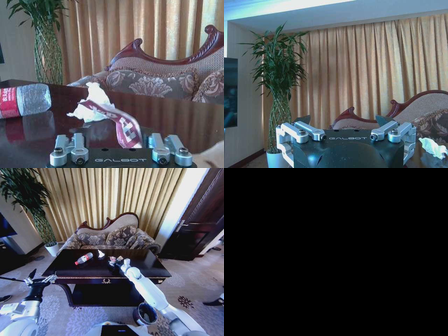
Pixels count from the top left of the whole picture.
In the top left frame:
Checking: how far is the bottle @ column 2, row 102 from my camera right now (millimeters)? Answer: Looks like 352 mm.
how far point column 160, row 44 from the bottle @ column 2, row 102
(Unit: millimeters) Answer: The distance is about 1984 mm.
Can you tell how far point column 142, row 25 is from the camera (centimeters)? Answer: Roughly 213.9 cm from the viewpoint.
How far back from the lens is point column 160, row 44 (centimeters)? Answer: The camera is 212.4 cm from point column 160, row 44.
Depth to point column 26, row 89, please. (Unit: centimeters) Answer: Roughly 37.6 cm.
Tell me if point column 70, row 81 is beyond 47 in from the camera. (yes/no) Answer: Yes.
